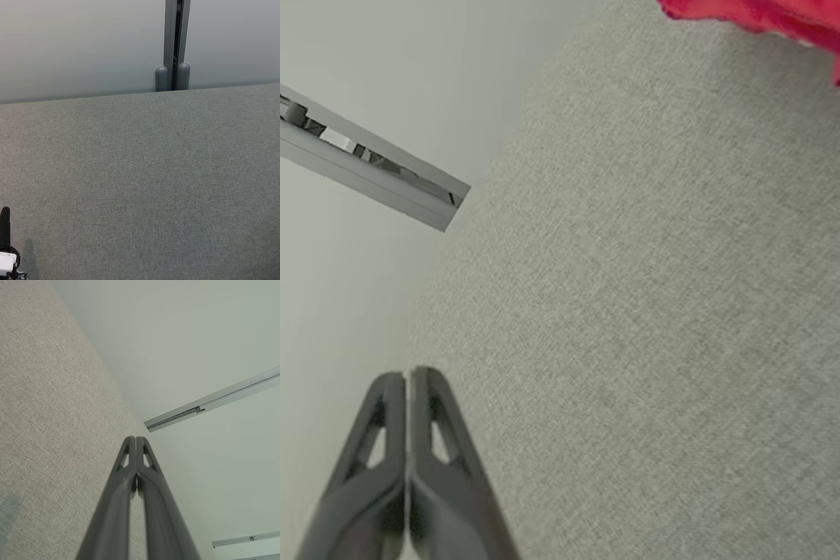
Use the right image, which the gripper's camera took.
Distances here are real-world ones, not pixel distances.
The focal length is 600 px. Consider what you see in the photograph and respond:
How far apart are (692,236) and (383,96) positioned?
490mm

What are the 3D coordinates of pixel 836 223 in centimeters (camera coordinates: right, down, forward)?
(7.3, -1.5, 18.9)

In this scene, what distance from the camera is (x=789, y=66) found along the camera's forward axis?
0.231 meters

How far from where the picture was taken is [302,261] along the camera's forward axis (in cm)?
58.8

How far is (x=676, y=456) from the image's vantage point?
0.617ft

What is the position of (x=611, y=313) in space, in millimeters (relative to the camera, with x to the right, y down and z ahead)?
(18, 13, 238)

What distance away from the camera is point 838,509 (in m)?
0.153

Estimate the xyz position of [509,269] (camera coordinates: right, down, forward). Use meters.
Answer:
(-0.026, -0.006, 0.317)

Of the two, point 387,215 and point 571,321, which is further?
point 387,215

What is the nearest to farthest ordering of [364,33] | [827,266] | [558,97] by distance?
[827,266] → [558,97] → [364,33]

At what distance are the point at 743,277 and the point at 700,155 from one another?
0.199 feet

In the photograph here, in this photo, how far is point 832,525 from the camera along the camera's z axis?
152mm

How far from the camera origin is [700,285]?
0.213 meters

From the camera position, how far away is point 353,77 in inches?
23.42

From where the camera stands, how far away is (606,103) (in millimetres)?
318

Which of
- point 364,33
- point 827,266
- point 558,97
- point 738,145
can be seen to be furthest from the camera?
point 364,33

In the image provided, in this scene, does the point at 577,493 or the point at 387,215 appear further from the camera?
the point at 387,215

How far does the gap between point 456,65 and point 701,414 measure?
0.555 meters

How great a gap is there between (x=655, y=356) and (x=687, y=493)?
0.048m

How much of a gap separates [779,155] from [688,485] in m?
0.107

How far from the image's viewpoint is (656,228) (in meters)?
0.242

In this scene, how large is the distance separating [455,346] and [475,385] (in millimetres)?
43
